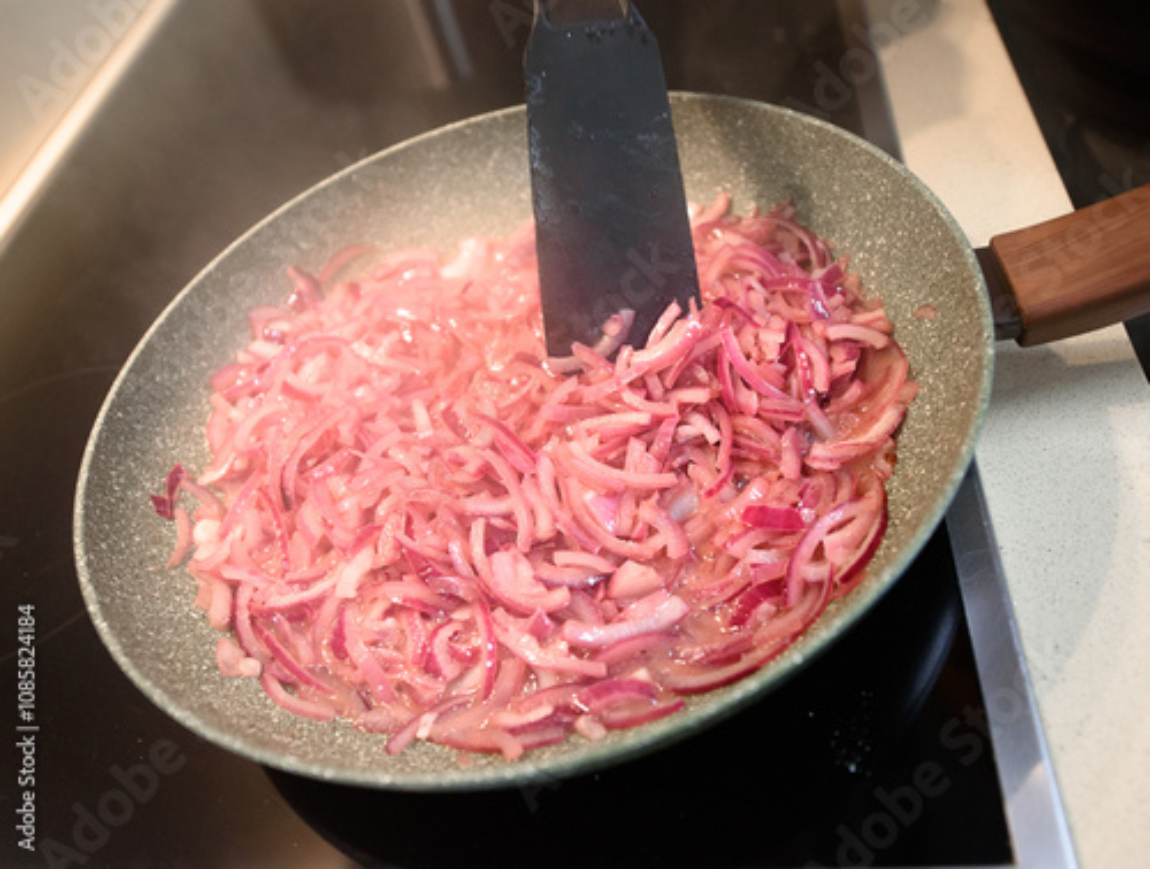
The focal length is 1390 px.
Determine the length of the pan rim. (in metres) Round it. 0.23m
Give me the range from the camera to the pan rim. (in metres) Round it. 0.35m
